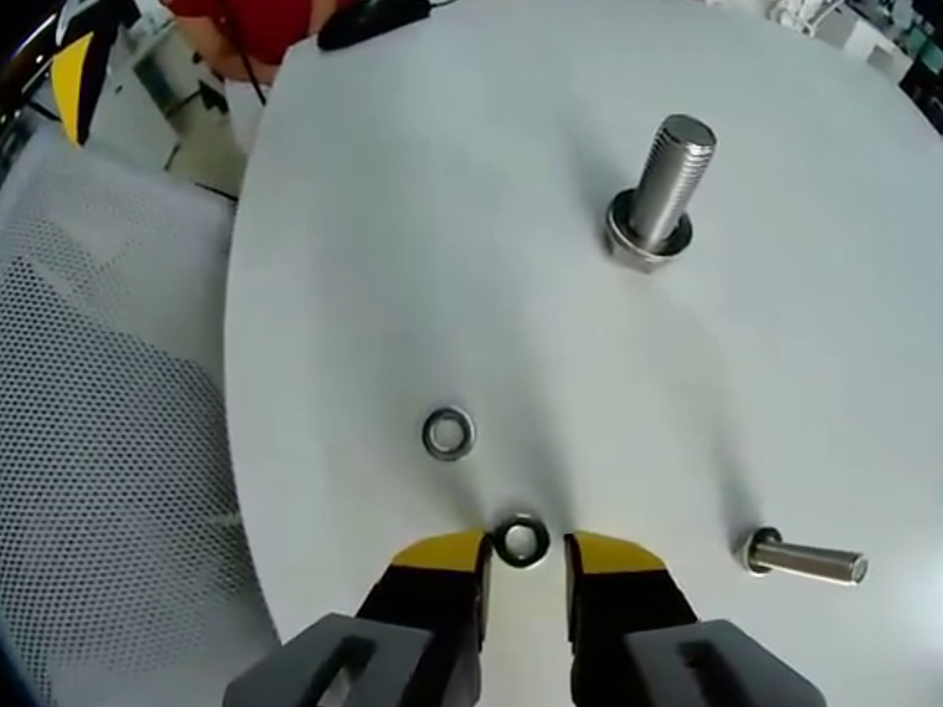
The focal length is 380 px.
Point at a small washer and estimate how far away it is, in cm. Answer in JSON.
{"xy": [448, 431], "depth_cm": 13.5}
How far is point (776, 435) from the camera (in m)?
0.129
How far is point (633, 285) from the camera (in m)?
0.150
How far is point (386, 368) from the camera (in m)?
0.143
